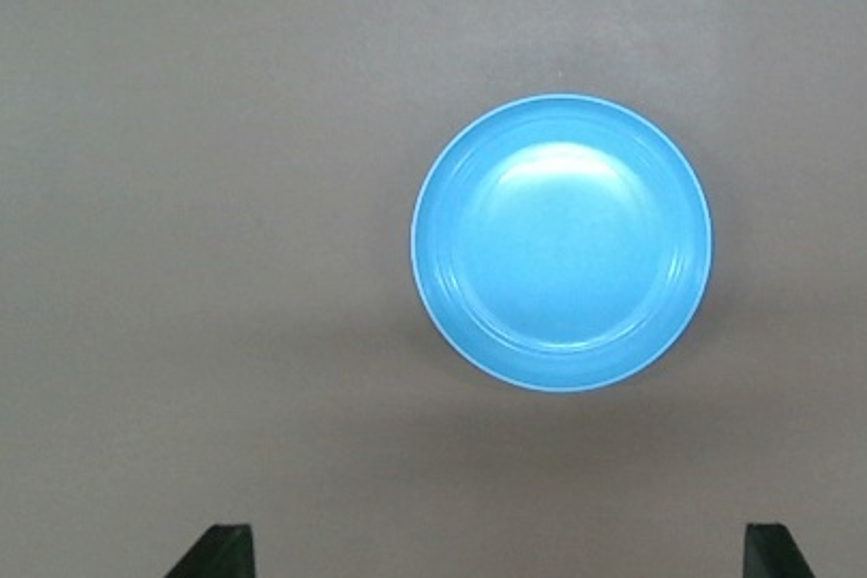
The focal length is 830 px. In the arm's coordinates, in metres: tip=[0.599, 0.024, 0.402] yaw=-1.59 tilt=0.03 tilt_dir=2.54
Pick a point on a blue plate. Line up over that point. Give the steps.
Blue plate: pixel (564, 242)
Spot straight below the gripper: (550, 250)
Gap right in the image ≈ 0.009 m
Gap up in the image ≈ 0.004 m
Image right, in the arm's axes = (cos(yaw), sin(yaw)) = (cos(-1.59), sin(-1.59)) = (-0.019, -1.000)
Image up, in the arm's axes = (-sin(yaw), cos(yaw)) = (1.000, -0.019)
Move = gap right × image right + gap up × image up = 0.009 × (-0.019, -1.000) + 0.004 × (1.000, -0.019) = (0.004, -0.009) m
Target = tip + move = (0.599, 0.024) + (0.004, -0.009) = (0.603, 0.015) m
Length of the move = √(0.004² + (-0.009)²) = 0.010 m
Already lined up (within 0.02 m)? 0.010 < 0.02, so yes
